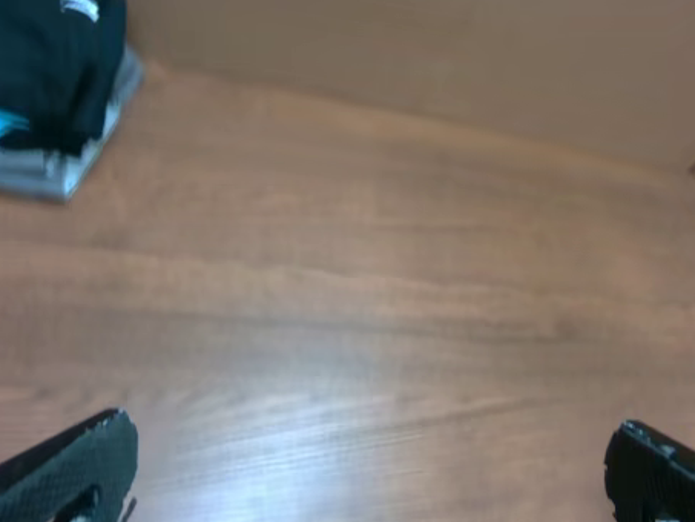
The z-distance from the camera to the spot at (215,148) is 707 mm.
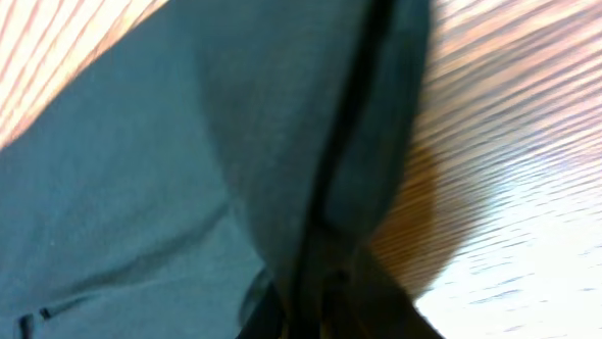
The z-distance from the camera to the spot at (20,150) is 219 mm.
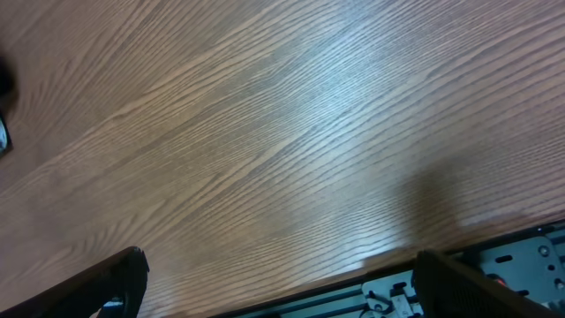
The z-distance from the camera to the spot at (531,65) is 288 mm.
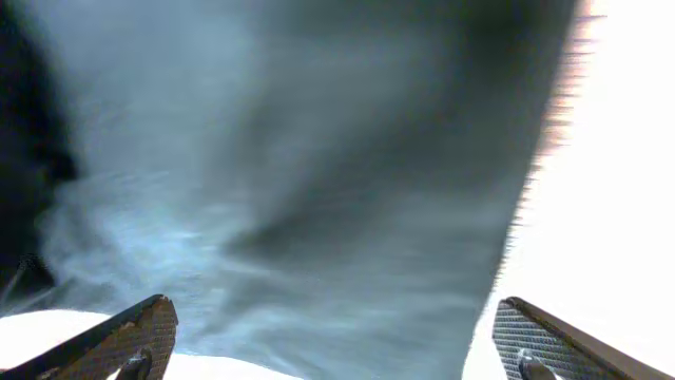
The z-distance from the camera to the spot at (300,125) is 128 mm.
